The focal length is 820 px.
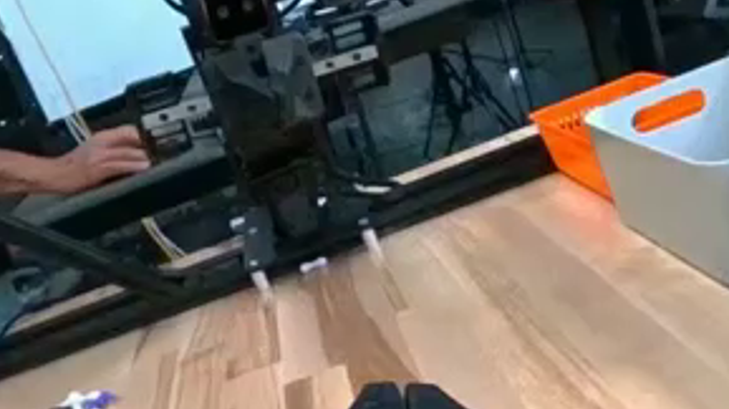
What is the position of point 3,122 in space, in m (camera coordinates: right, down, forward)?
(-1.561, -0.352, 3.501)

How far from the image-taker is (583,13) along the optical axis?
8.477ft

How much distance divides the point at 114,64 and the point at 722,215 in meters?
3.091

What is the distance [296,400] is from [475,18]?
0.780 meters

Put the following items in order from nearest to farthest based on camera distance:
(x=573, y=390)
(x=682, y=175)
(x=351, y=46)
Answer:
1. (x=573, y=390)
2. (x=682, y=175)
3. (x=351, y=46)

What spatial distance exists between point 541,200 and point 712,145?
0.148m

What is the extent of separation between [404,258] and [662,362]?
297 millimetres

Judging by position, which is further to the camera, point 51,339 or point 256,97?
point 51,339

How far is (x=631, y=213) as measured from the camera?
1.892 feet

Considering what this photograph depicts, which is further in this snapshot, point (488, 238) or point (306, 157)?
point (306, 157)

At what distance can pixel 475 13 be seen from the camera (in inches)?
45.87

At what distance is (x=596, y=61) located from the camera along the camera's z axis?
274.1 centimetres

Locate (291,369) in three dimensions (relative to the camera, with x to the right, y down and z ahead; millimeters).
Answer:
(-52, 117, 567)

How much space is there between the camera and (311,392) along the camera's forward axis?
0.525 m

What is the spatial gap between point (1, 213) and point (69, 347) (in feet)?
0.454

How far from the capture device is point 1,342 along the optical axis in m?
0.789

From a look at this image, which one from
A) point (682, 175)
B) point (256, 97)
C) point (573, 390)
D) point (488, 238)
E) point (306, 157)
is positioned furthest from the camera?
point (306, 157)

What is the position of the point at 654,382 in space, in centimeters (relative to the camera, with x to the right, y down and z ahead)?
(14.7, 9.1, 41.4)

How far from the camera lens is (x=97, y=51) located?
3235 mm

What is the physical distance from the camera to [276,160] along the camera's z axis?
0.740 metres

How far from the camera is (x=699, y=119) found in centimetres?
62.1

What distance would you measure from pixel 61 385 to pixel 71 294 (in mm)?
252

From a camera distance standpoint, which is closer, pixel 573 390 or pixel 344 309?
pixel 573 390
